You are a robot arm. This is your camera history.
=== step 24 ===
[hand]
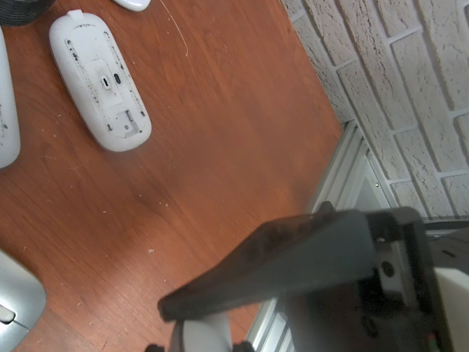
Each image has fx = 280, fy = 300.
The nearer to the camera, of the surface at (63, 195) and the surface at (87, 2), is the surface at (63, 195).
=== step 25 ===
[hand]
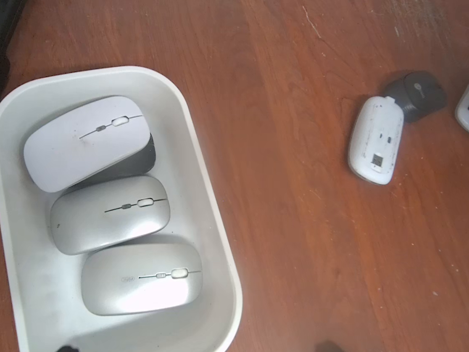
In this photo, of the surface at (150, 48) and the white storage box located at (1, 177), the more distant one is the surface at (150, 48).
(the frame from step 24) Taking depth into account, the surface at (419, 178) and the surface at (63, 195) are 68.1cm apart.
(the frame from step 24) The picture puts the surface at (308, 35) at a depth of 56.9cm.
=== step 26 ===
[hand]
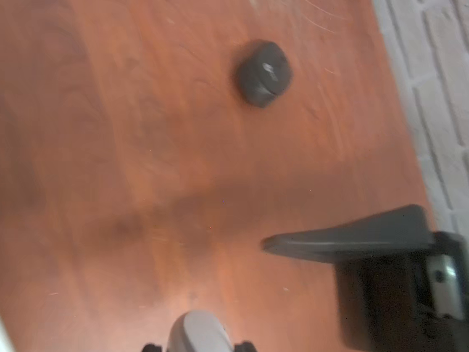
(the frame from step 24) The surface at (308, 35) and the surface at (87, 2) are 42.3cm apart.
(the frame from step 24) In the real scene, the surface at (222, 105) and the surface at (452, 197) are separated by 55.1cm, point to point.
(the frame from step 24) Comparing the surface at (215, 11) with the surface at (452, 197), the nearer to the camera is the surface at (215, 11).
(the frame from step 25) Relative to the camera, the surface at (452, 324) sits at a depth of 35.5cm.
